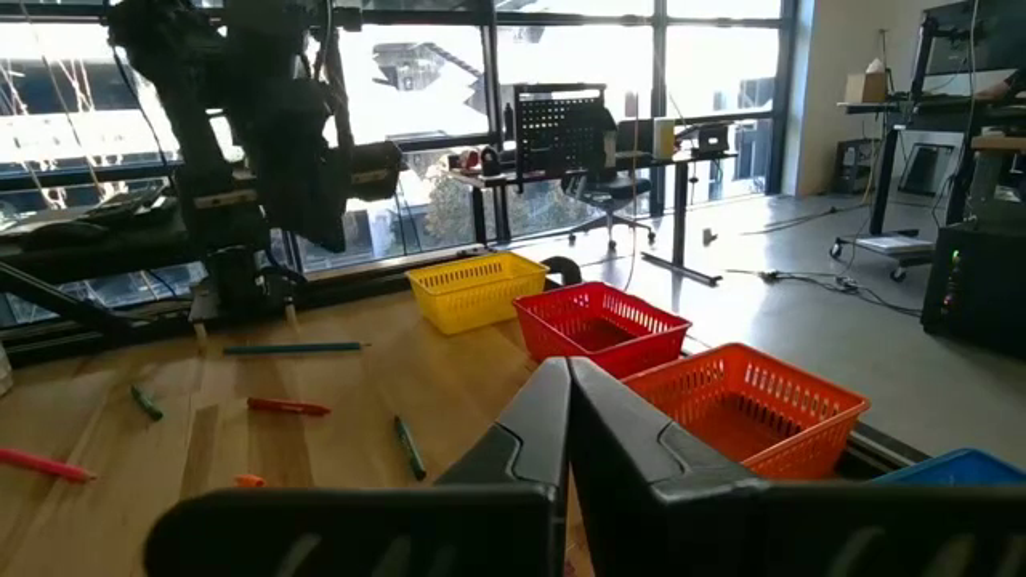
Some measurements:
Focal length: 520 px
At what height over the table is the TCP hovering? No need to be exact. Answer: Around 199 millimetres.
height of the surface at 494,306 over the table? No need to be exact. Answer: Around 26 millimetres.
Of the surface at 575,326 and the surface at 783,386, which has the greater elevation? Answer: The surface at 783,386.
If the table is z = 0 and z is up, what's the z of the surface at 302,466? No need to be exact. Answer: Around 0 millimetres.
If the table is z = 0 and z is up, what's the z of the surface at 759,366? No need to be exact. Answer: Around 52 millimetres.
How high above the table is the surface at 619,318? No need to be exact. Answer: Around 28 millimetres.
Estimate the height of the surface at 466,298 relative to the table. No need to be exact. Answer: Around 44 millimetres.
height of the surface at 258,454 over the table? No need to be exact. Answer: Around 0 millimetres.
